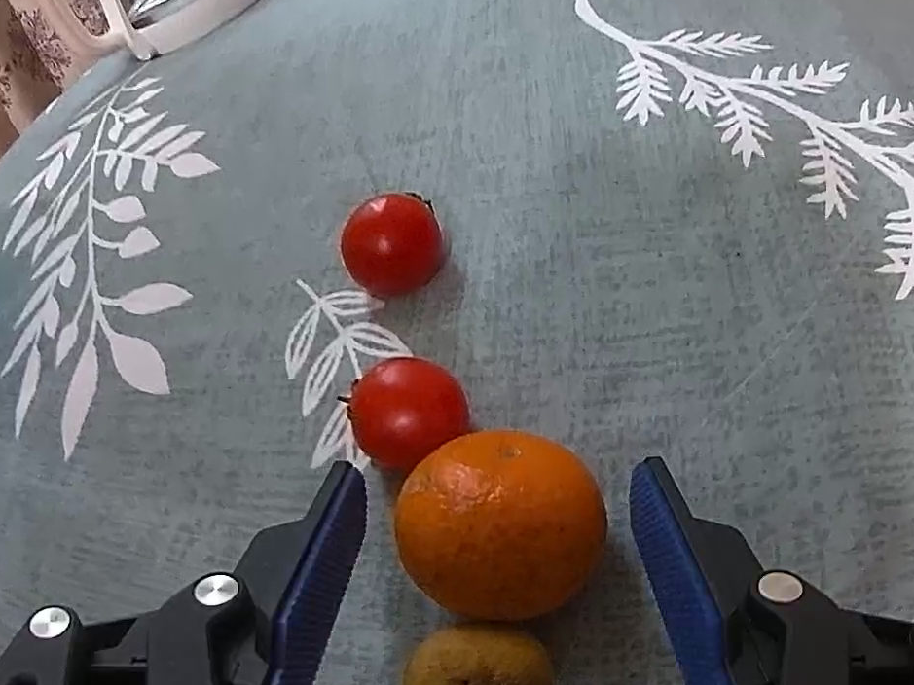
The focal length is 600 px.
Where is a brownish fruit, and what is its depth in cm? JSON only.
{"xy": [473, 684], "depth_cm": 8.9}
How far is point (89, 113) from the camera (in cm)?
35.4
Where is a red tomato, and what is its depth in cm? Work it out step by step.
Position in the image: (408, 408)
Endpoints: (356, 441), (453, 377)
Apparent size = √((453 - 356)² + (441 - 377)²) = 116 px
Actual size ≈ 2.7 cm
Distance = focal length × actual size / apparent size = 600 × 2.7 / 116 = 14.0 cm
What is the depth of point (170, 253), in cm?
22.0
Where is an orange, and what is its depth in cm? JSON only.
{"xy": [500, 518], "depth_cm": 9.8}
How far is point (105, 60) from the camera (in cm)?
44.3
